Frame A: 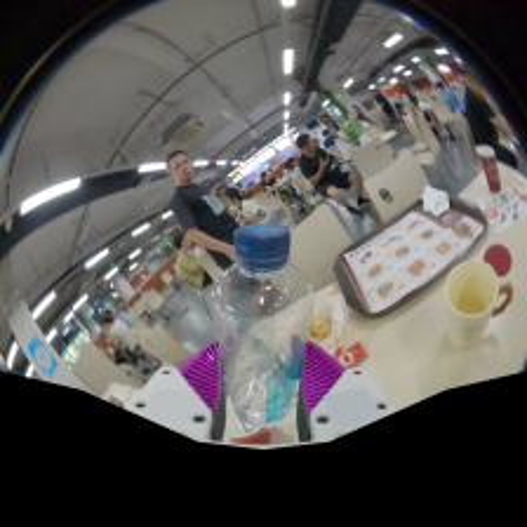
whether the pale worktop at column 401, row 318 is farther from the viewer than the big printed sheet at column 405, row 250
No
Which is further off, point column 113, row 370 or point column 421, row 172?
Point column 113, row 370
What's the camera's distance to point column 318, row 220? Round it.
Around 0.72 m
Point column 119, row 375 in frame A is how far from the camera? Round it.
Around 1.90 m
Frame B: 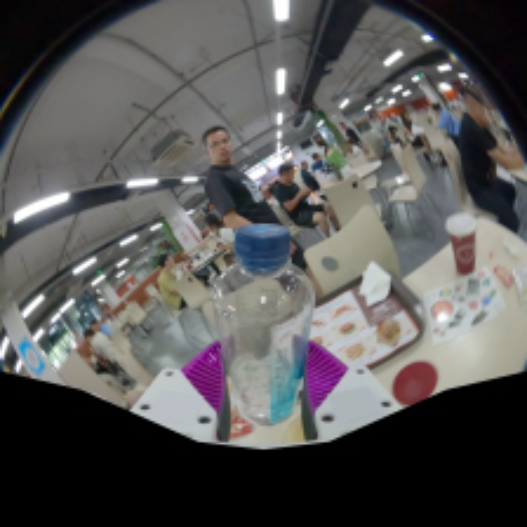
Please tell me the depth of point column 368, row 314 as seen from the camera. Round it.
Around 0.43 m
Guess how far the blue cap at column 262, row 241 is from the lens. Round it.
Around 0.08 m
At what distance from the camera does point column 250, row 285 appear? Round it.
Around 0.09 m
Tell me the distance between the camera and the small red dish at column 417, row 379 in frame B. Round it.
Around 0.23 m
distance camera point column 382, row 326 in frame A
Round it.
Around 0.32 m
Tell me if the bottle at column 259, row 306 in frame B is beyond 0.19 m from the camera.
No
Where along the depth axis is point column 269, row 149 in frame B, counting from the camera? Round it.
Around 6.83 m
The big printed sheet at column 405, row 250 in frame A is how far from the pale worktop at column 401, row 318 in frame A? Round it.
Around 0.19 m
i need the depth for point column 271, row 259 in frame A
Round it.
Around 0.09 m
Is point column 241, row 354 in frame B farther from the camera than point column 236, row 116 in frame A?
No
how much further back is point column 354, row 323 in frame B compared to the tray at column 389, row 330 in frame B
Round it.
Around 0.08 m
